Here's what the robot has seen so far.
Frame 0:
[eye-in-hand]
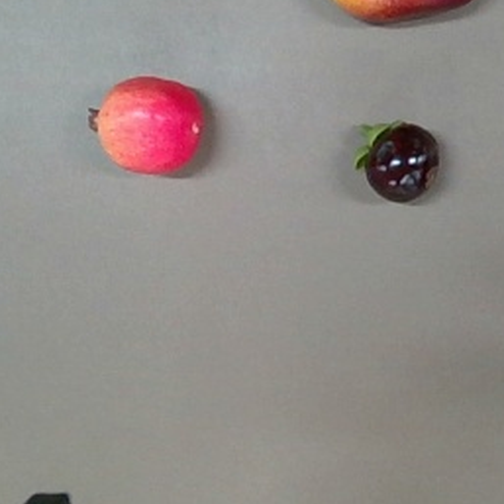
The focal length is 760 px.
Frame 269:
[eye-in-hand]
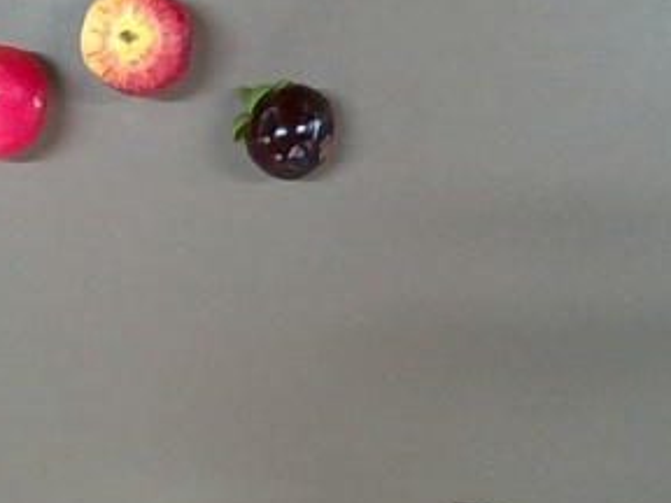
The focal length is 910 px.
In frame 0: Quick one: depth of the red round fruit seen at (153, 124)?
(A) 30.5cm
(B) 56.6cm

B

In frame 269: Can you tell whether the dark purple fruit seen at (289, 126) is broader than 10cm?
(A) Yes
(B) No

B

